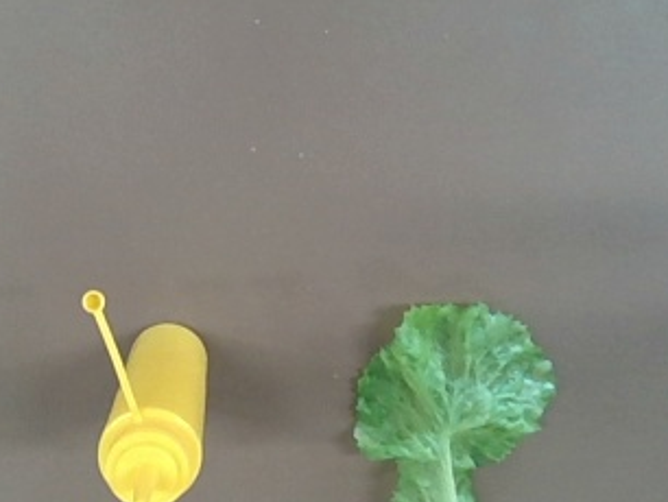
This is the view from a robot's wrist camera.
Estimate the distance from the camera to the surface at [527, 64]. Use a full sentence. The surface at [527, 64] lies at roughly 19.9 in from the camera.
Is it more than 32 in from the camera to the surface at [498, 180]? True or false? False.
Pick the nearer of the surface at [9, 60] and the surface at [592, 463]. Use a full sentence. Comparing how far the surface at [9, 60] and the surface at [592, 463] are from the camera, the nearer is the surface at [9, 60].
What's the distance between the surface at [129, 97] and the surface at [389, 339]? Use a full sentence. The segment joining the surface at [129, 97] and the surface at [389, 339] has a length of 8.4 in.
